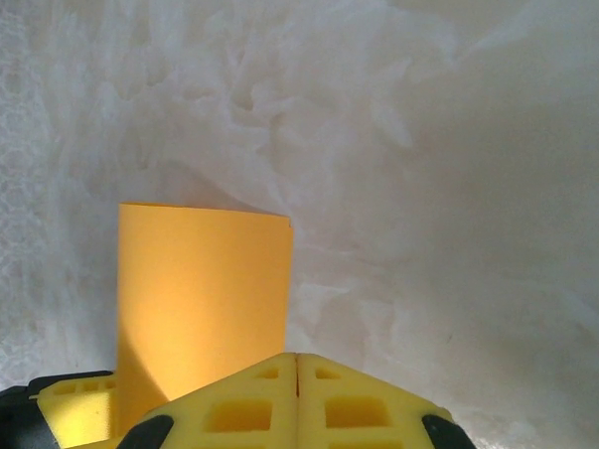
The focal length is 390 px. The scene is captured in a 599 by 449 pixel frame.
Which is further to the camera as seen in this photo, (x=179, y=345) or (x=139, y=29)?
(x=139, y=29)

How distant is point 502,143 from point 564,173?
0.016m

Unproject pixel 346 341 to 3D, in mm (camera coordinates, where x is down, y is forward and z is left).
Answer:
(39, 131, -16)

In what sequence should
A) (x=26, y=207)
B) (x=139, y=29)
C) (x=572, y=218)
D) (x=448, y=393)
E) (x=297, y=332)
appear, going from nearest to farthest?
(x=572, y=218) < (x=448, y=393) < (x=297, y=332) < (x=139, y=29) < (x=26, y=207)

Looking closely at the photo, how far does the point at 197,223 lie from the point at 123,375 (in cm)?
8.5

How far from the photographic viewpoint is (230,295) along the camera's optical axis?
0.509 ft

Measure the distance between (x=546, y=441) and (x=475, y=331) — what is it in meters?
0.029

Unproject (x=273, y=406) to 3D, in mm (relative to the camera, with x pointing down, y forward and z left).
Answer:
(32, 67, 4)

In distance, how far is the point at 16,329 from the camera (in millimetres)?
411

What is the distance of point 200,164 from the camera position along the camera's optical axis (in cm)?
18.0

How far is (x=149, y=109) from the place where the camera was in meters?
0.207

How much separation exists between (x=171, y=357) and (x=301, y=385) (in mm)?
109

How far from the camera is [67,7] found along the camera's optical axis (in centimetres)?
27.9

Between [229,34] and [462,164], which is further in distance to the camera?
[229,34]

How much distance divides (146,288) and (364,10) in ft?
0.445

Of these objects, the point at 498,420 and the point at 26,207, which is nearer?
the point at 498,420

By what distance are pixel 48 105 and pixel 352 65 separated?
29.5 cm

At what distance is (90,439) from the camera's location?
19.4 cm

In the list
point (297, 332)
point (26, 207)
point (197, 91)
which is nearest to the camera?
point (297, 332)

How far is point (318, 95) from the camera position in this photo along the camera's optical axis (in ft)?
0.440

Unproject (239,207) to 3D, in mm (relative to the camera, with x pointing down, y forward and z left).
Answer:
(-7, 163, 25)

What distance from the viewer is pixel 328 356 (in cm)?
13.6

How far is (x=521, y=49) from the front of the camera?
0.094m
